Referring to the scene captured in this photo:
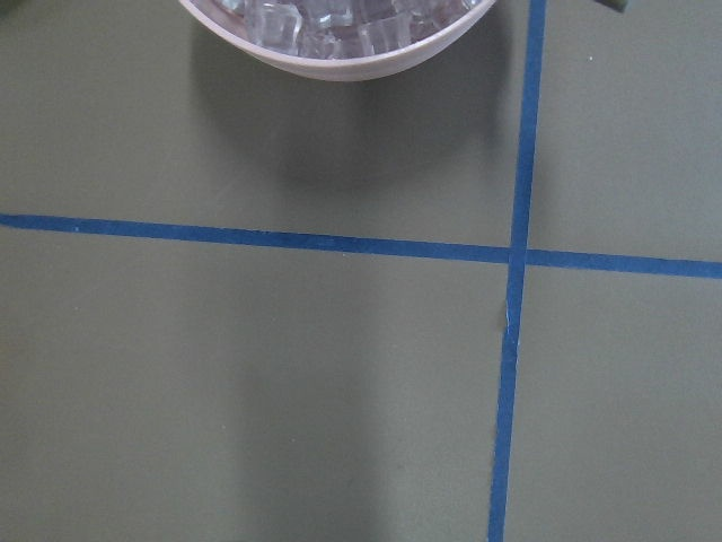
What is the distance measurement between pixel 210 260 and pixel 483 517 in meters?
0.240

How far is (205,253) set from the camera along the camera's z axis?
13.47 inches

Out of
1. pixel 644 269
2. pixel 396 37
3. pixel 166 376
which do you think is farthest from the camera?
pixel 166 376

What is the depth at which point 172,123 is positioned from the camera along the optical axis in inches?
13.54

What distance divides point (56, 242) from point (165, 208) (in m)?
0.078

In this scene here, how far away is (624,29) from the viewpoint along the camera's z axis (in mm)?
322

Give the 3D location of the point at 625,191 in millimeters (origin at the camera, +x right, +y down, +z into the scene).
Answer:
(163, -48, 322)

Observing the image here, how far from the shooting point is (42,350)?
0.351 metres

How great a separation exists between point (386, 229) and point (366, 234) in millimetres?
13

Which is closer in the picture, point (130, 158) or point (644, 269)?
point (644, 269)

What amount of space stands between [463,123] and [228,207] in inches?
6.30

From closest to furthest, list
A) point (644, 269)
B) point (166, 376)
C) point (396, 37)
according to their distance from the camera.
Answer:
1. point (396, 37)
2. point (644, 269)
3. point (166, 376)

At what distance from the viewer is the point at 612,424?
32.3 cm

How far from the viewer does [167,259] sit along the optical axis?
1.129 feet

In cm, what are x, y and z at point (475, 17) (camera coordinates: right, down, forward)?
(5.2, -11.7, 24.2)

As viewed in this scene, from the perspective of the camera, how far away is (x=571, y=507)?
32.5 cm

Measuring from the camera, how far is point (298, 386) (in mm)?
338

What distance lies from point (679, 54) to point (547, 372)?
21.2 centimetres

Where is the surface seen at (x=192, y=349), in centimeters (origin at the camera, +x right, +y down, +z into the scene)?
(-11.2, 5.3, 34.3)

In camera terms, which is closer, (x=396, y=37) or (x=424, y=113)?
(x=396, y=37)

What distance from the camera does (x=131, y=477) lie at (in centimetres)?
34.6

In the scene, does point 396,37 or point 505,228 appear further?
point 505,228

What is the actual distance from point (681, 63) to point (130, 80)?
1.154 feet
